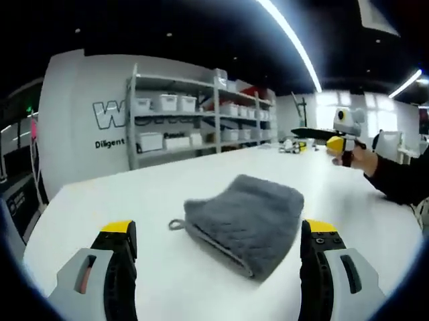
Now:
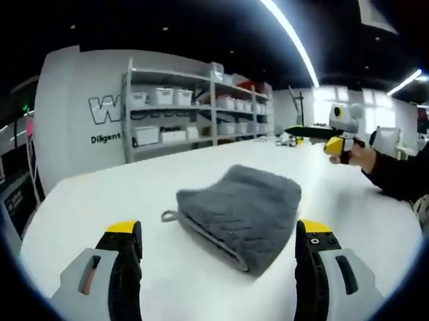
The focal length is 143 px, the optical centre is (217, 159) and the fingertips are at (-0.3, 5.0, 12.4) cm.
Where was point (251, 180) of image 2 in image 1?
[257, 190]
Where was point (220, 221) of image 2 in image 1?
[227, 230]
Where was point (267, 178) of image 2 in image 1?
[272, 188]
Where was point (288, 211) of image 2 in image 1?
[292, 220]
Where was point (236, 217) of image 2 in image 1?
[242, 226]
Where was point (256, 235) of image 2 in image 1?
[261, 243]
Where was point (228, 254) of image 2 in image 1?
[234, 261]
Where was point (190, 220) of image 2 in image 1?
[198, 229]
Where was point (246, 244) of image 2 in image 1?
[251, 252]
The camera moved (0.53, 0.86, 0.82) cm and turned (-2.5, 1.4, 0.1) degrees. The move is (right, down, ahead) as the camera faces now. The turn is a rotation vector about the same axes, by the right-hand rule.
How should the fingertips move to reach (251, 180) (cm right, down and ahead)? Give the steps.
In image 1: (257, 190)
Lens distortion: small
Corrected for the turn = (257, 190) rotated by (2.5, -1.4, -0.1) degrees = (253, 183)
Disparity in y = 183 - 180 = 3 px, too small to triangulate
Estimated depth ≈ 26.9 cm
Right of the camera ≈ 6.7 cm
Down from the camera ≈ 3.9 cm
From the fingertips = (right, down, depth) - fingertips = (6.7, 3.9, 26.9) - (-0.3, 5.0, 12.4) = (7.0, -1.1, 14.5) cm
Would closing now pinch that exact spot? no
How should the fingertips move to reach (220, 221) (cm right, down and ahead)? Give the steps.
In image 1: (227, 230)
Lens distortion: small
Corrected for the turn = (227, 230) rotated by (2.5, -1.4, -0.1) degrees = (223, 222)
Disparity in x = 223 - 220 = 3 px, too small to triangulate
Estimated depth ≈ 16.8 cm
Right of the camera ≈ 0.4 cm
Down from the camera ≈ 7.7 cm
From the fingertips = (right, down, depth) - fingertips = (0.4, 7.7, 16.8) - (-0.3, 5.0, 12.4) = (0.7, 2.7, 4.4) cm
Would closing now pinch that exact spot? no
